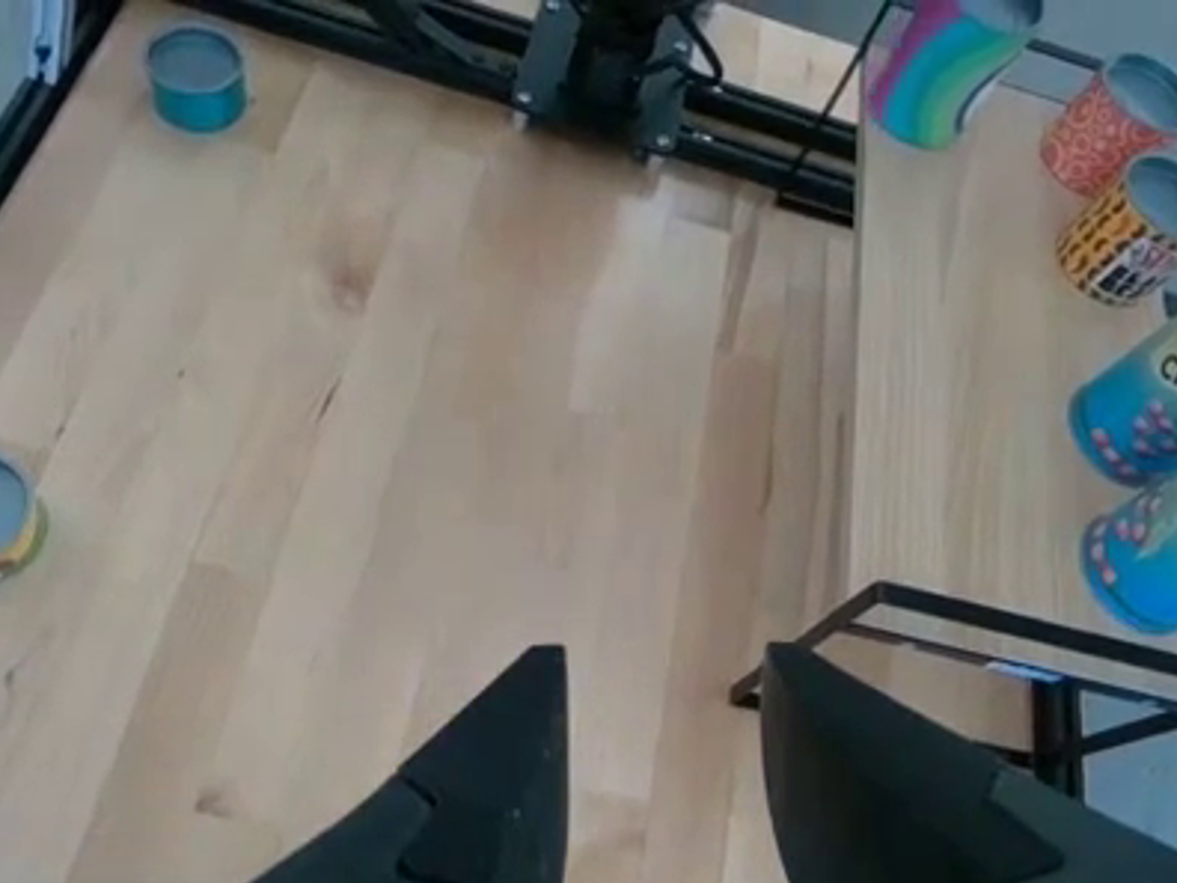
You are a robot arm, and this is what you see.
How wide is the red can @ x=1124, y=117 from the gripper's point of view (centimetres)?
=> 4.9 cm
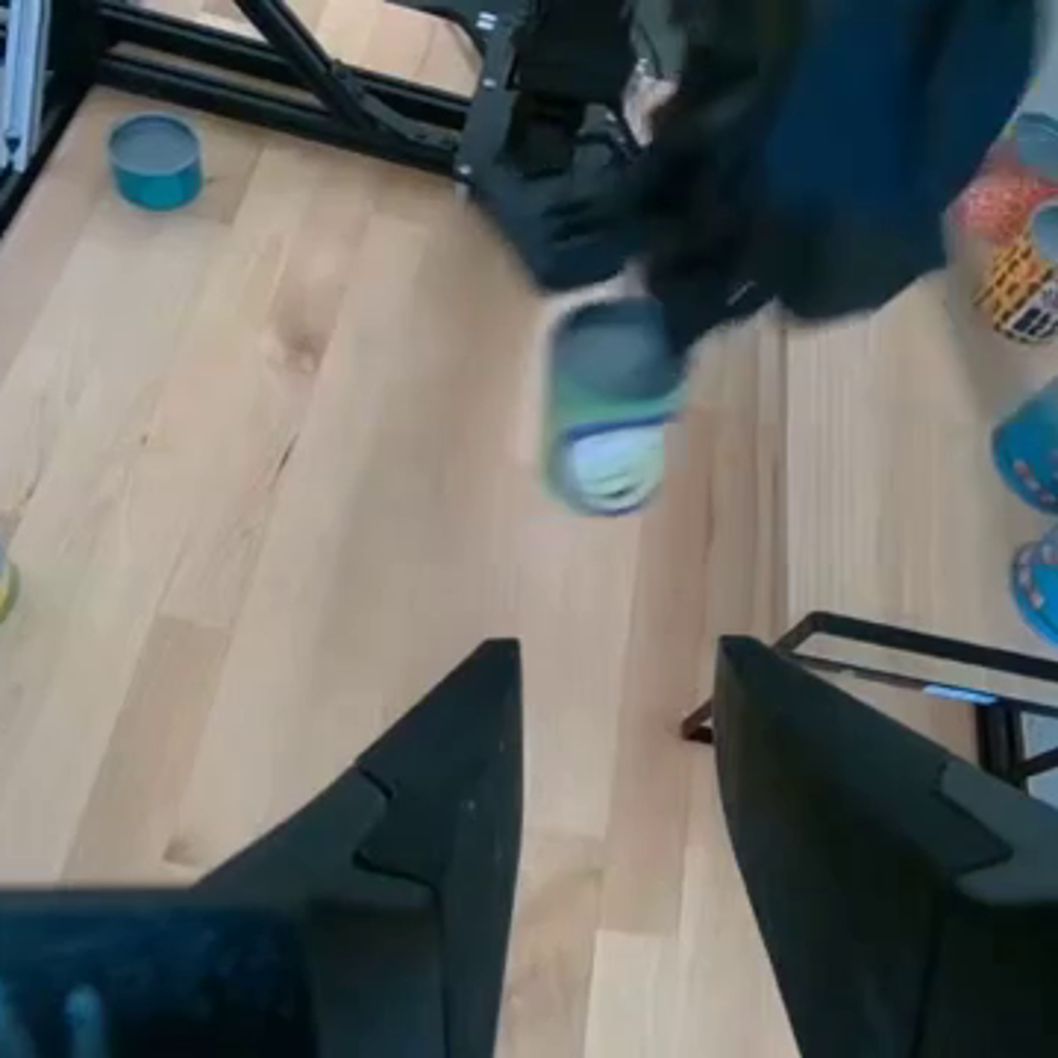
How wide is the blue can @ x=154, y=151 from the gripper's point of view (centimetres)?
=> 5.8 cm
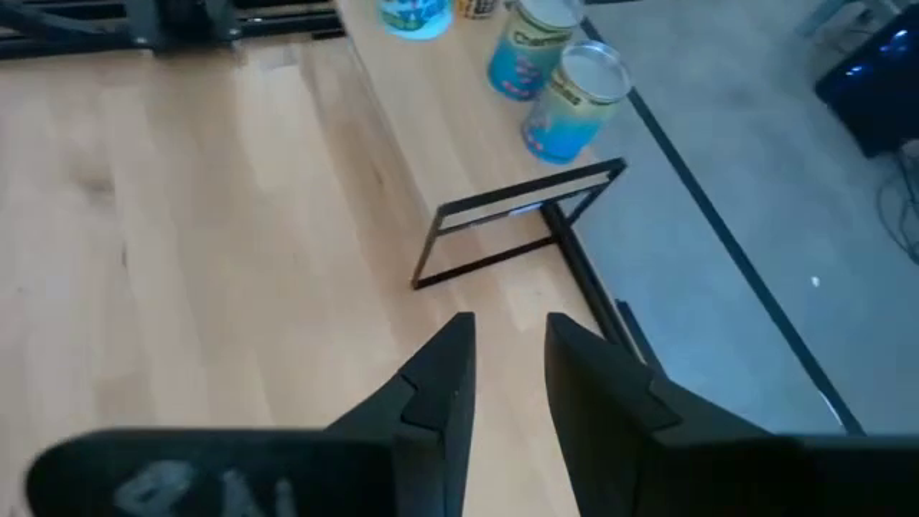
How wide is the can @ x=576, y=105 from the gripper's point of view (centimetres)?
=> 6.0 cm
